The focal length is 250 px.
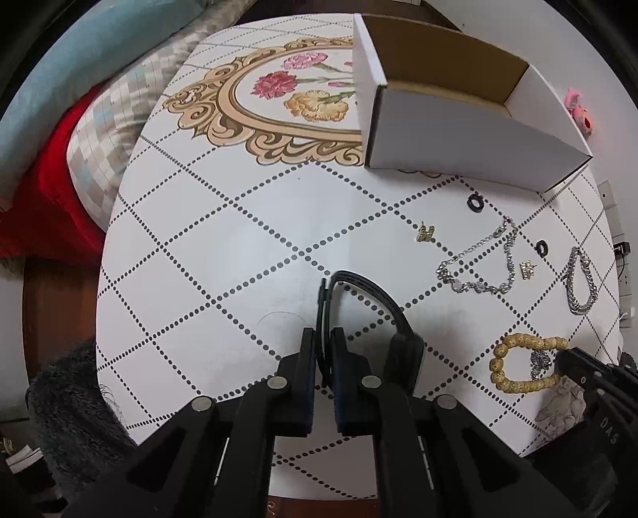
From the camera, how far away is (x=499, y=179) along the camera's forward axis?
146 mm

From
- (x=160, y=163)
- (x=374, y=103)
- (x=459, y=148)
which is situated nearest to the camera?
(x=374, y=103)

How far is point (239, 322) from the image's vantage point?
0.139m

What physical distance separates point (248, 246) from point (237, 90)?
165 mm

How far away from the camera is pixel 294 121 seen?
0.540 ft

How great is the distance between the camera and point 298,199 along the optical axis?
0.151 meters

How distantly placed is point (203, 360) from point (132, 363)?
0.070m

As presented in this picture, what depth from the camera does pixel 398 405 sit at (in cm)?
6.3

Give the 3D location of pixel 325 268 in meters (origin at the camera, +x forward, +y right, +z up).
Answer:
(0.142, 0.003, 0.001)

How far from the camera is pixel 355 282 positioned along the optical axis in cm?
13.7

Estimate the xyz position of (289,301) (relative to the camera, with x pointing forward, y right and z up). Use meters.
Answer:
(0.140, -0.018, -0.018)

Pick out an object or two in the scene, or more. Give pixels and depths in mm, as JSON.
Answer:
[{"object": "black smartwatch", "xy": [403, 351], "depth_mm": 108}, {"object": "round table", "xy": [199, 247], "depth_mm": 149}, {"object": "open white cardboard box", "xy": [458, 132], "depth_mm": 108}]

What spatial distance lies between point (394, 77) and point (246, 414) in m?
0.262

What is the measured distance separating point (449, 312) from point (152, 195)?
237 millimetres

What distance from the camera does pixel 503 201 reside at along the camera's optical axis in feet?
0.475

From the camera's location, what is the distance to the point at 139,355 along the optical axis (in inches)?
5.39

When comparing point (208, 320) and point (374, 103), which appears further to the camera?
point (208, 320)
